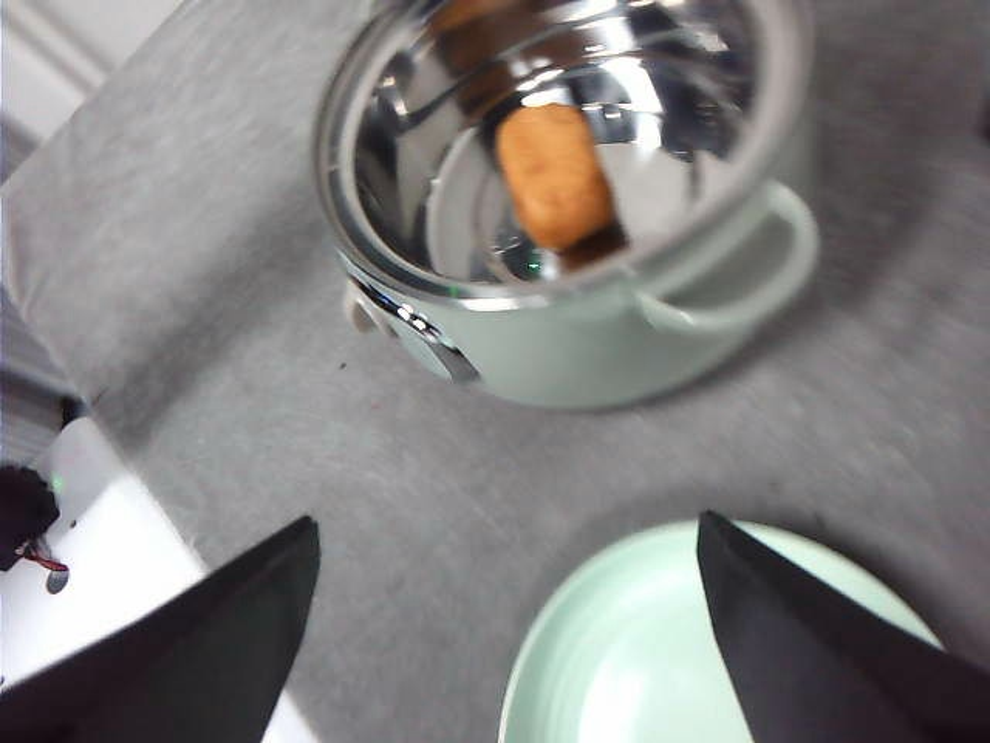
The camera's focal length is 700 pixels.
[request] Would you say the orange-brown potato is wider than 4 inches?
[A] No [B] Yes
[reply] A
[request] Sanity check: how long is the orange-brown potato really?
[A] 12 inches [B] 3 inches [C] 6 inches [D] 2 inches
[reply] B
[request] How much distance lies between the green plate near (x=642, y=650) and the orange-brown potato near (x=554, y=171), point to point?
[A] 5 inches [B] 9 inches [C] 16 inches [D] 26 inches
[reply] B
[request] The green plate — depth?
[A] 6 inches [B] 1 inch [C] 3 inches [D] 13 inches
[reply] D
